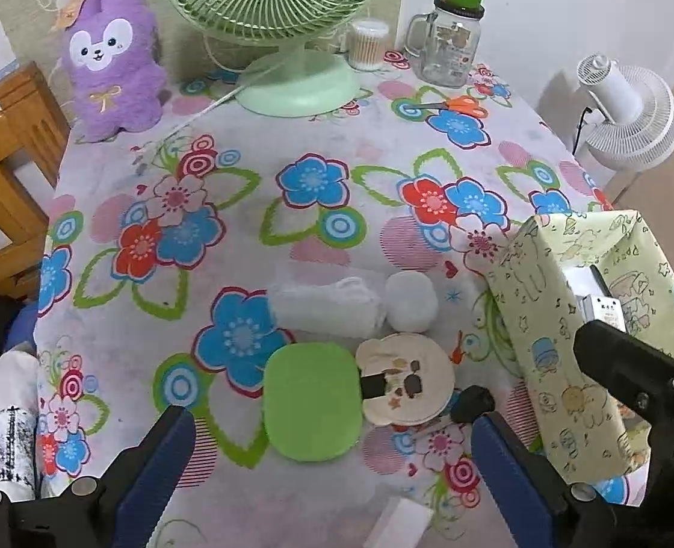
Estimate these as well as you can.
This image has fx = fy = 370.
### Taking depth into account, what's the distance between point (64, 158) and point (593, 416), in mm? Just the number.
658

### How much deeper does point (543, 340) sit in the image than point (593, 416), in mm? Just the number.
56

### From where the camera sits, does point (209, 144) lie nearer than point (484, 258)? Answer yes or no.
no

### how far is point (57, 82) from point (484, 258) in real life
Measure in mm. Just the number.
630

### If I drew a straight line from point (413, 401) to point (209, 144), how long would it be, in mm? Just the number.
361

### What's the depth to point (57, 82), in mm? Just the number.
383

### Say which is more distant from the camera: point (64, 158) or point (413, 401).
point (64, 158)

